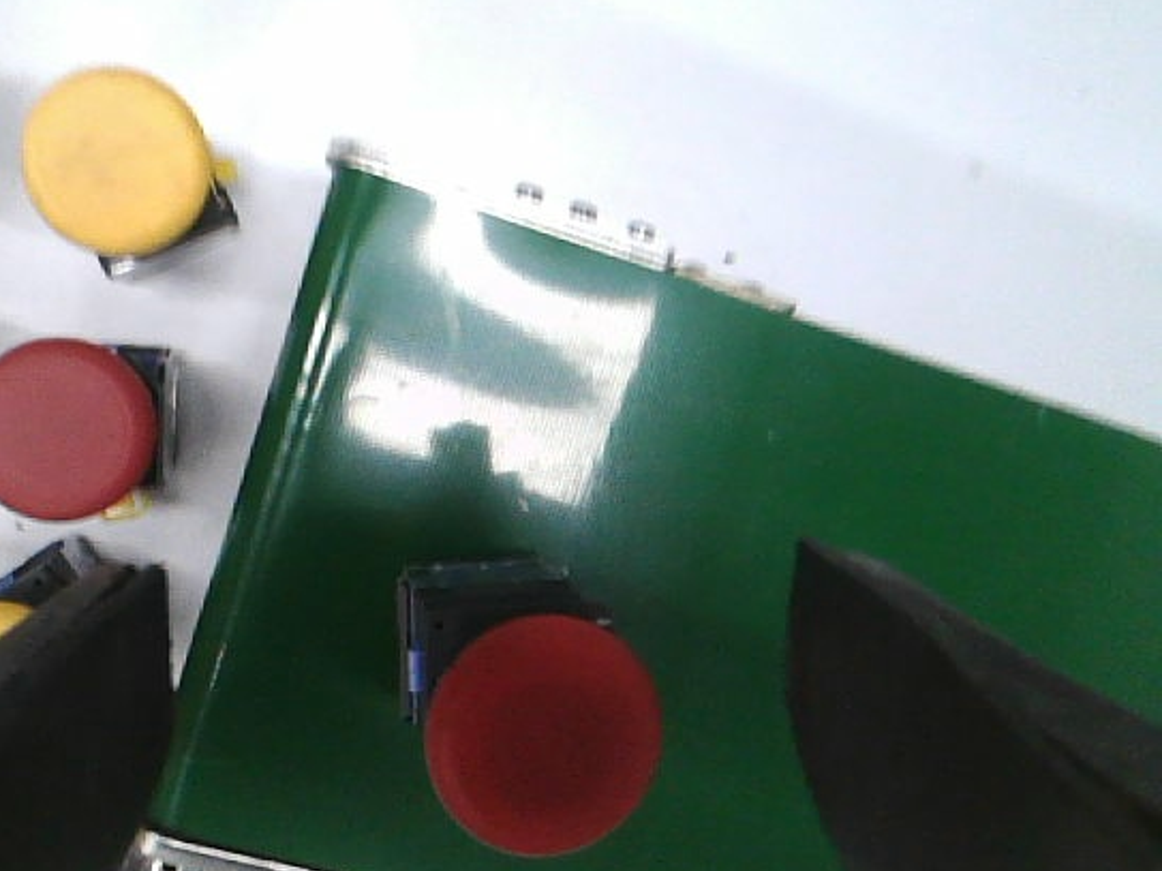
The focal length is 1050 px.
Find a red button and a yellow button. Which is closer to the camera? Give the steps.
Red button: pixel (546, 717), depth ≈ 15.8 cm
Yellow button: pixel (118, 155), depth ≈ 22.1 cm
Compare the depths: 15.8 < 22.1
Answer: red button
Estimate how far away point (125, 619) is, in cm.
10.2
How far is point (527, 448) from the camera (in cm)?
24.0
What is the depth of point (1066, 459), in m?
0.26
